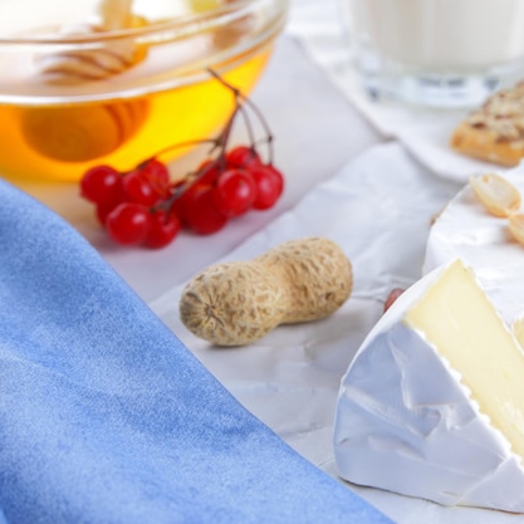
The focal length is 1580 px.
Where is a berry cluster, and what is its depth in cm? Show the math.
Location: (186, 197)
Edge pixels: (98, 215), (272, 162)
Span in pixels = sqrt((272 - 98)^2 + (215 - 162)^2) = 182 px
Actual span ≈ 4.7 cm
Depth = focal length * actual span / span in pixels = 1580 * 4.7 / 182 = 40.8 cm
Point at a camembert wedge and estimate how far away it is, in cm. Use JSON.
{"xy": [455, 407], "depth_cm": 31.4}
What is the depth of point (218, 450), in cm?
32.1
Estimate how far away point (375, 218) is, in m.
0.433
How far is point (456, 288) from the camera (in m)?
0.323
